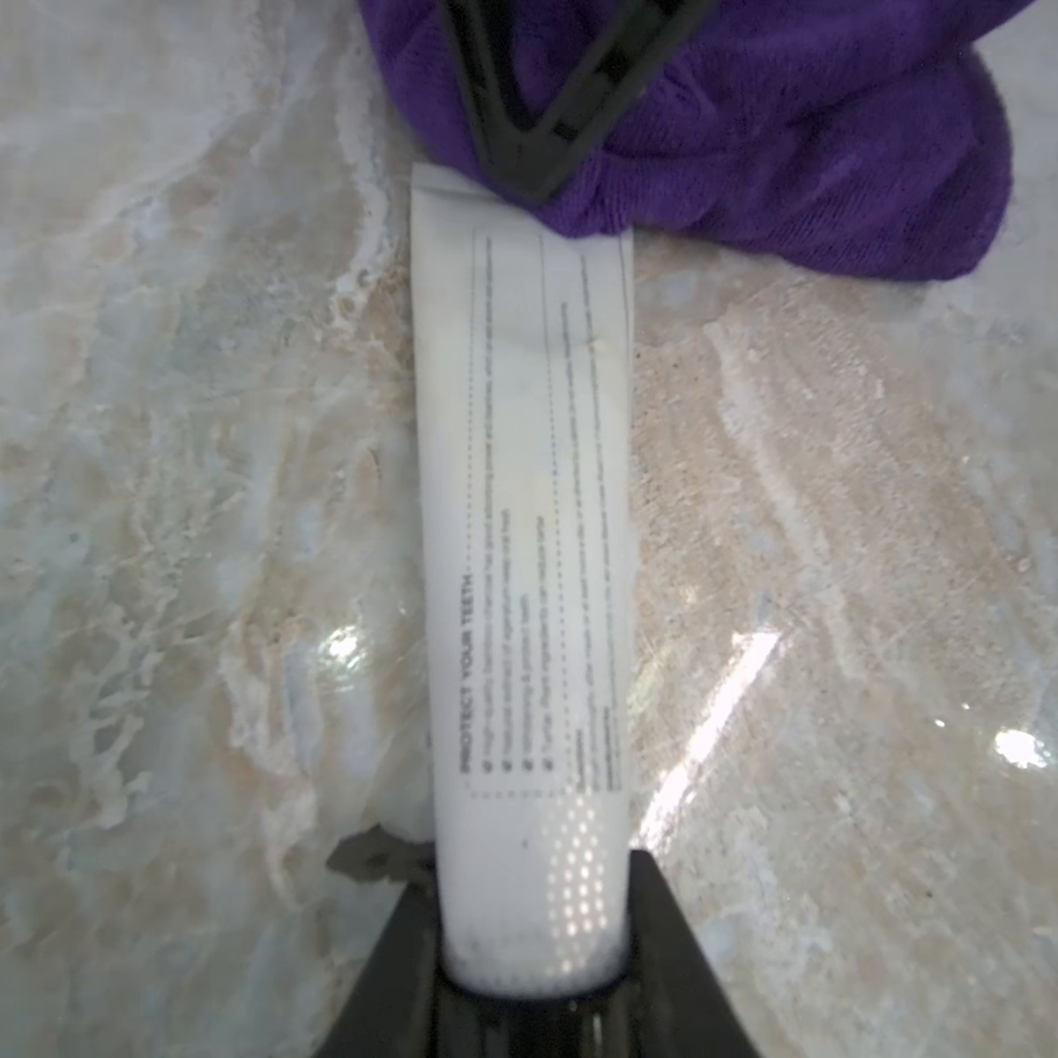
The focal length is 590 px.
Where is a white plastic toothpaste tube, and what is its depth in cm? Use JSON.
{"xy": [524, 295], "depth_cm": 12.1}
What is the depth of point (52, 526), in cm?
10.1
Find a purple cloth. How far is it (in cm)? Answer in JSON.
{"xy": [811, 141], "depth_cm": 13.0}
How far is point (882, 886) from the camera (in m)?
0.111
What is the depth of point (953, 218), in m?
0.140
